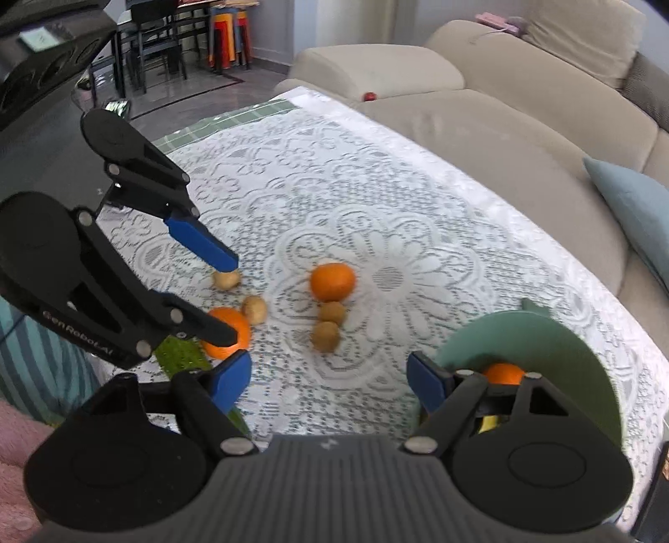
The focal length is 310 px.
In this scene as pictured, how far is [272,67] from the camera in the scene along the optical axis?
2094 millimetres

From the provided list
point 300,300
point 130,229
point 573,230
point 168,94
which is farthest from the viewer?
point 168,94

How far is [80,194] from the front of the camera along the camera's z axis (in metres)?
0.105

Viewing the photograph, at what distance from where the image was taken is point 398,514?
35 mm

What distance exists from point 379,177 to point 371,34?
270.0cm

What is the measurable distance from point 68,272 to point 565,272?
1.683 feet

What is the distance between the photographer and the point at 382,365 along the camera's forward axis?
0.887 ft

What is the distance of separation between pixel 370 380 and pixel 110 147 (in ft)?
0.848

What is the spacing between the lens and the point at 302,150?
1.609 feet

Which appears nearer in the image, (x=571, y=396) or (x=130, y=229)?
(x=571, y=396)

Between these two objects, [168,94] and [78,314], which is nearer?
[78,314]

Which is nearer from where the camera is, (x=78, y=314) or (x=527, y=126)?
(x=78, y=314)

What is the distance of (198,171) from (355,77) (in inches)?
21.29

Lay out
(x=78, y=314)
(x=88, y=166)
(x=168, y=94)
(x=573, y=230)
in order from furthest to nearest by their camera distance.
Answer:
(x=168, y=94), (x=573, y=230), (x=88, y=166), (x=78, y=314)

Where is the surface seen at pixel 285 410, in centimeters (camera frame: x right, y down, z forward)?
(-3.7, 10.6, 24.1)

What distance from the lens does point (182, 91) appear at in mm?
1950

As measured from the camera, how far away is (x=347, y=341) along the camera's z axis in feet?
0.932

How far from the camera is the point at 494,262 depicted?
1.171 feet

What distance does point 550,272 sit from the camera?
0.354 m

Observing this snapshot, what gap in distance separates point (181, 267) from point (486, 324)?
0.310m

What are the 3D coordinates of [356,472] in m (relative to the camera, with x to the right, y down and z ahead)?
(0.005, 0.032, 0.046)

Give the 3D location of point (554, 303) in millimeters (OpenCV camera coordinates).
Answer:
(284, 28, 322)

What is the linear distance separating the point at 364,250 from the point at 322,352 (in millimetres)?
138
